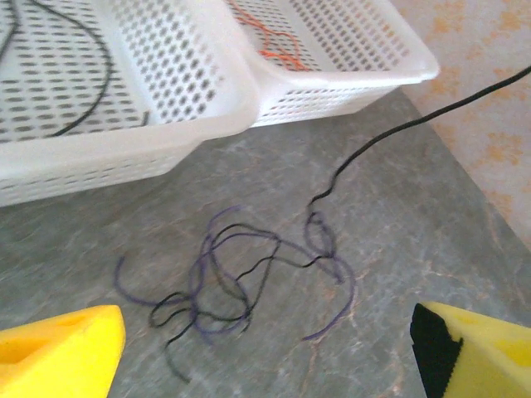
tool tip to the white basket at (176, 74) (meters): 0.228
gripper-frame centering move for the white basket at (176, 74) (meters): left 0.073, then up 0.049
